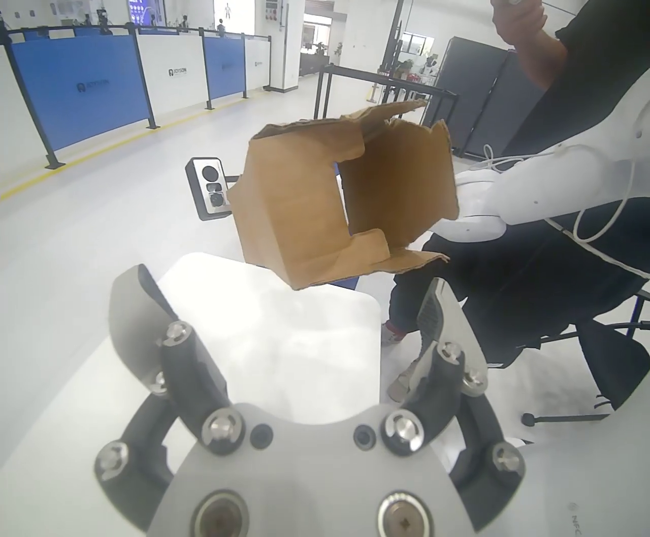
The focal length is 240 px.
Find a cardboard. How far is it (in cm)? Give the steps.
Pixel: (396, 168)
Edge pixels: (330, 119), (358, 275)
Apparent size = √((358 − 330)² + (275 − 119)²) = 158 px
True size ≈ 8.0 cm
Depth = focal length × true size / apparent size = 240 × 8.0 / 158 = 12.2 cm
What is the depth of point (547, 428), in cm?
111.9
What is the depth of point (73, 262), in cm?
147.0
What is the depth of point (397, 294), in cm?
97.6
